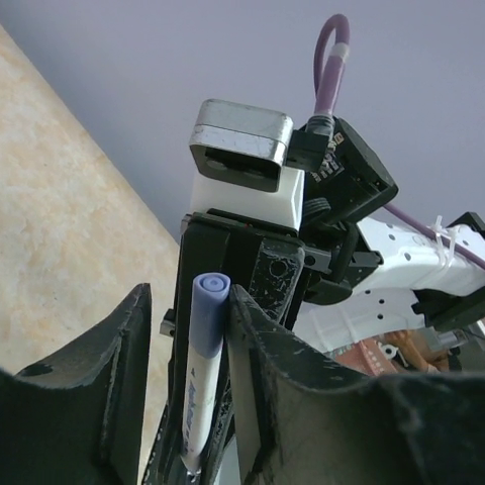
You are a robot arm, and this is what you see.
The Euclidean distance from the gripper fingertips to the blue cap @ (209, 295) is 2.4 centimeters.
